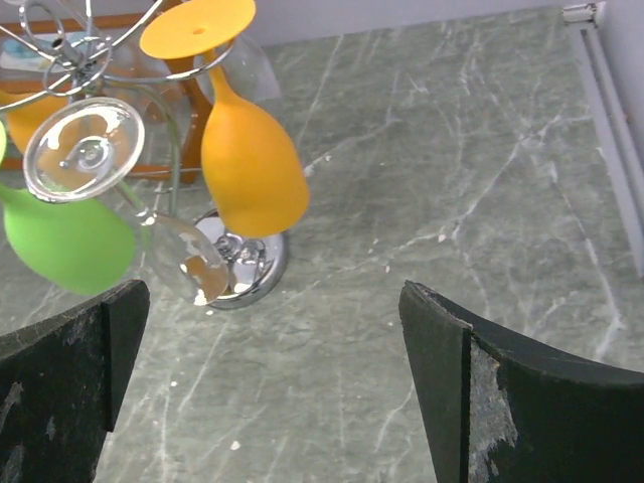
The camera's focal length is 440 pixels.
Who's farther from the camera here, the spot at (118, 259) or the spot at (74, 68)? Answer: spot at (118, 259)
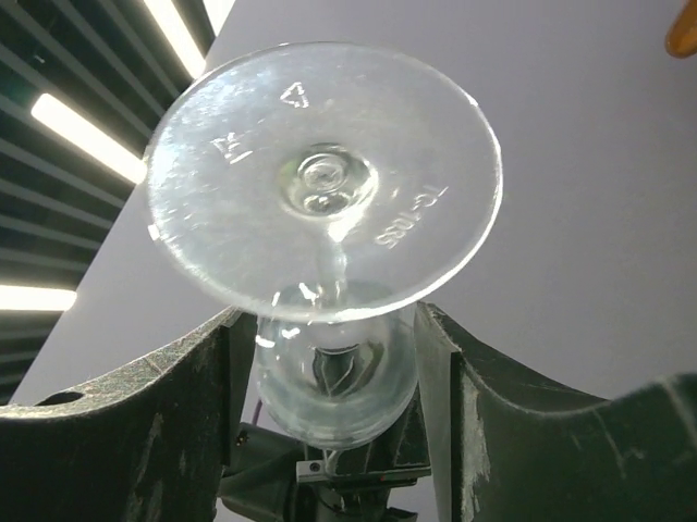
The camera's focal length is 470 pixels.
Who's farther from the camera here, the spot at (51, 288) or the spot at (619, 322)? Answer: spot at (51, 288)
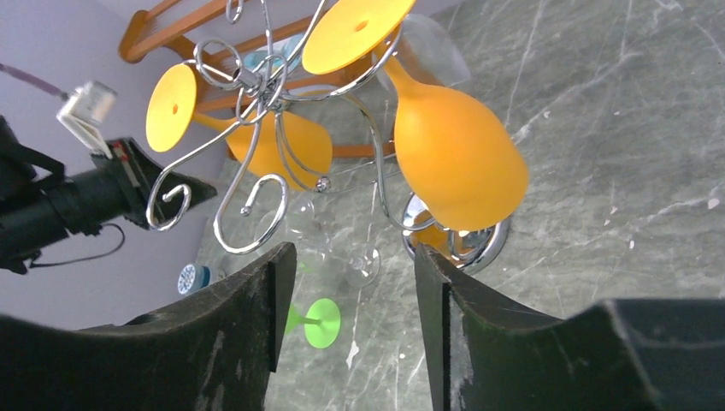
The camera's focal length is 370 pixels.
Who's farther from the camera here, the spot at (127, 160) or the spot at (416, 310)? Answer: spot at (416, 310)
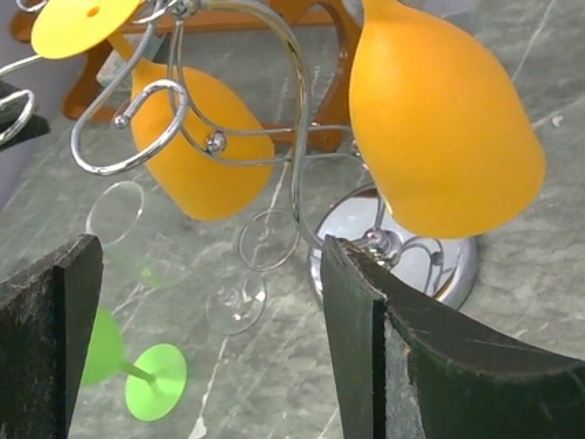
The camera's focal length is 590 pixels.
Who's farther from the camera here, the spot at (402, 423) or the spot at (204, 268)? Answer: spot at (204, 268)
